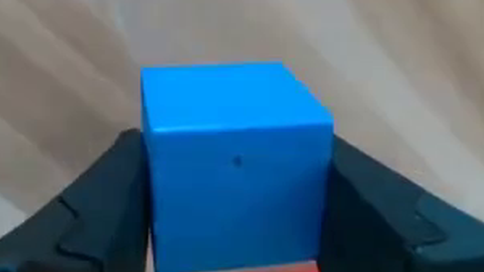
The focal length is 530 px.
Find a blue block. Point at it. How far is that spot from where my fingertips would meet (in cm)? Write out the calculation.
Where the fingertips would meet: at (226, 152), depth ≈ 10.9 cm
Blue block: at (236, 123), depth ≈ 8.3 cm
Ahead = object depth - fingertip depth = 8.3 - 10.9 = -2.6 cm
Right of the fingertips ≈ -0.1 cm
Down from the fingertips ≈ -0.9 cm
Total distance = sqrt(ahead^2 + right^2 + down^2) = sqrt((-2.6)^2 + (-0.1)^2 + (-0.9)^2) = 2.8 cm
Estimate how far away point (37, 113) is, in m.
0.142
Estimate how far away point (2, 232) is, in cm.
15.0
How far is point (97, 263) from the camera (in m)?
0.061
